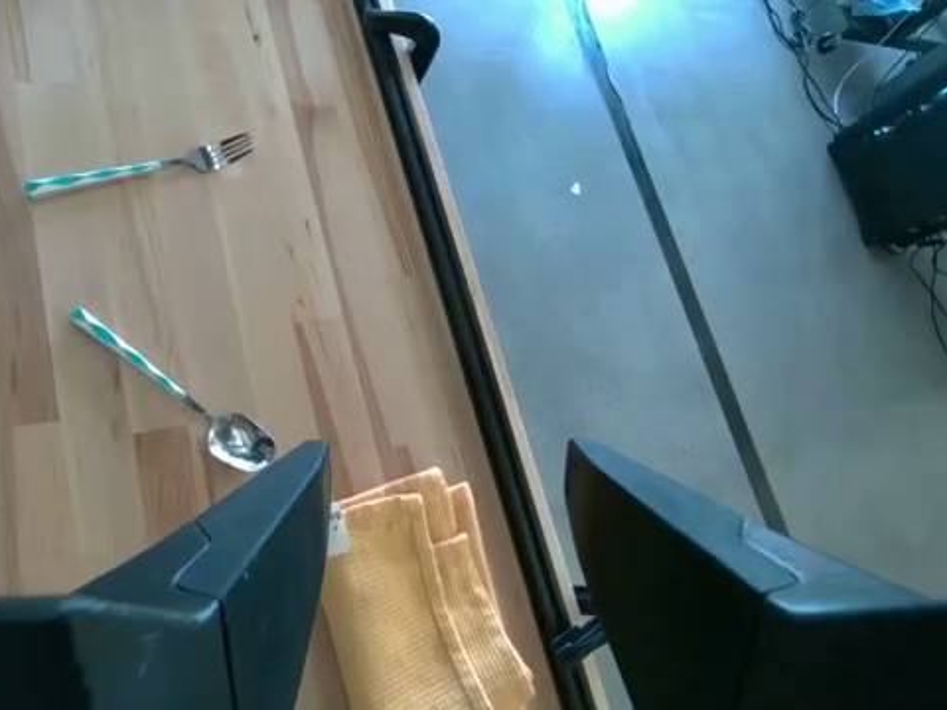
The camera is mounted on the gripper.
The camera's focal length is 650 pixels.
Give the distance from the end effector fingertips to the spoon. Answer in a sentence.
The separation between the fingertips and the spoon measures 39.3 cm.
